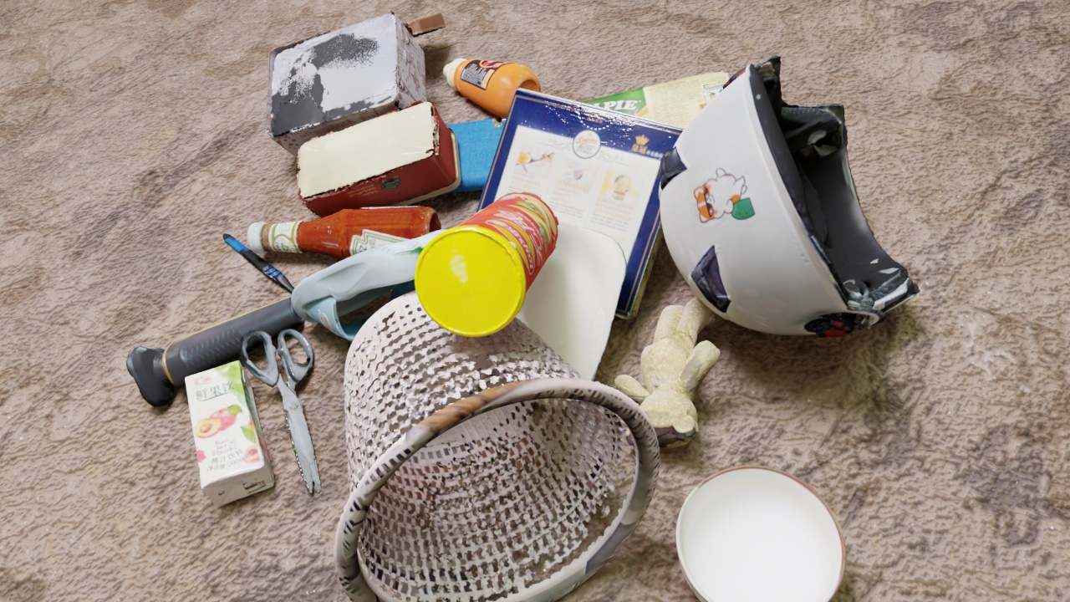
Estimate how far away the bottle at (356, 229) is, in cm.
81.6
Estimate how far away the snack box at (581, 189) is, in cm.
73.9
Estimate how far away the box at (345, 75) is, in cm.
94.8
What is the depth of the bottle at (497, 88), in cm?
95.7
